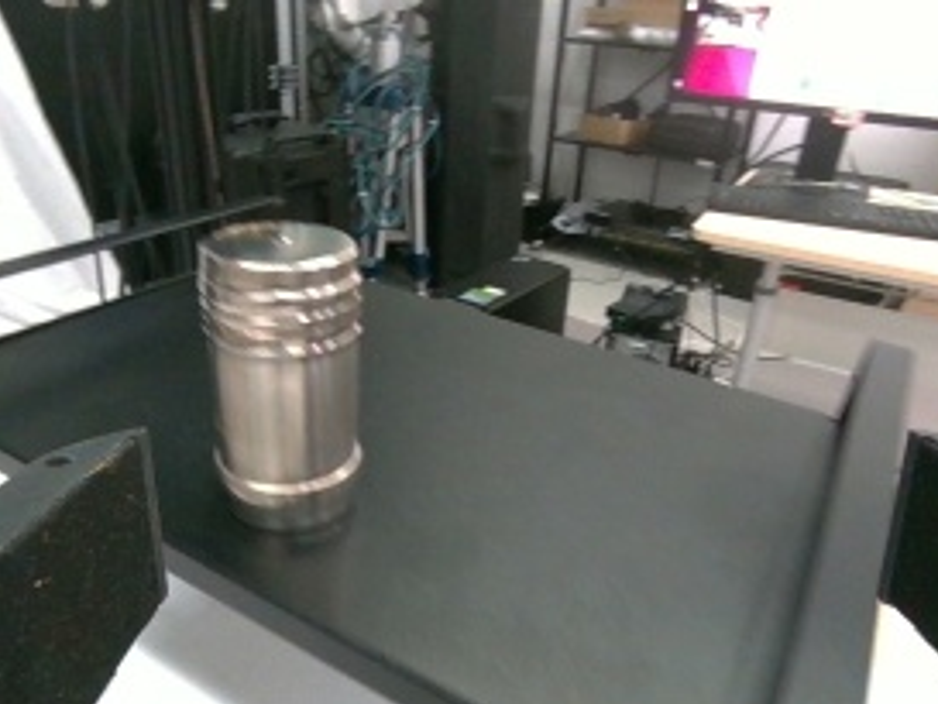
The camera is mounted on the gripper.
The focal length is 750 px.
Judging by the image, how wide do you think the shiny steel cylinder is in mm?
Answer:
The shiny steel cylinder: about 37 millimeters.
Report the depth value at the shiny steel cylinder. I need it in mm.
Answer:
179 millimeters or so.
I'd like the real length of the shiny steel cylinder, please. I need it in mm.
Answer:
86 millimeters, roughly.
